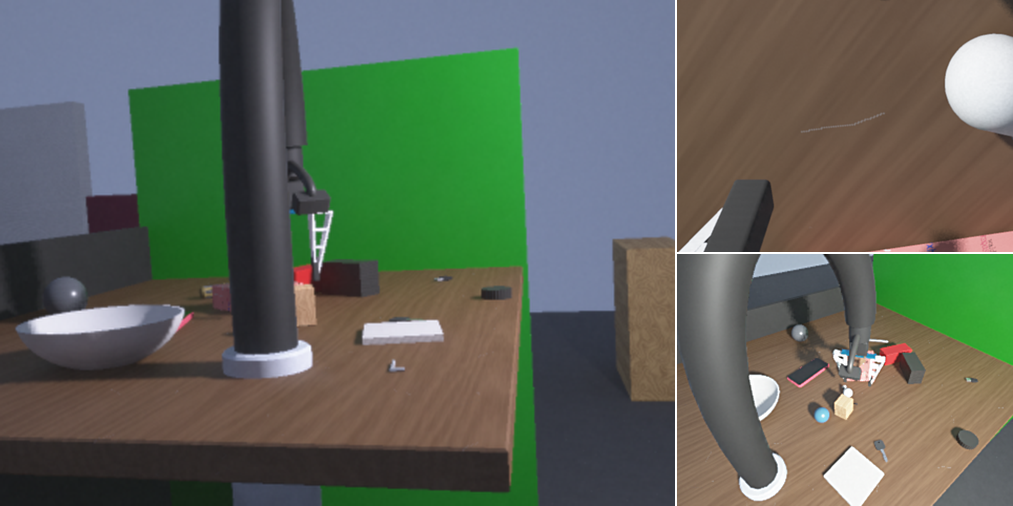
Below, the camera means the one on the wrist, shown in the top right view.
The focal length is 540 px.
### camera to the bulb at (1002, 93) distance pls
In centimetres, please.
13.4 cm

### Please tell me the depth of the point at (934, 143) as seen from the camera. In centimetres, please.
17.4 cm

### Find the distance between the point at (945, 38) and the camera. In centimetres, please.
15.5 cm

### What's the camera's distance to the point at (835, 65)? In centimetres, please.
16.3 cm

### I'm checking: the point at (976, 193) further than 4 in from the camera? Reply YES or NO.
YES

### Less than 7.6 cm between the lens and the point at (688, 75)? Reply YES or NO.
NO

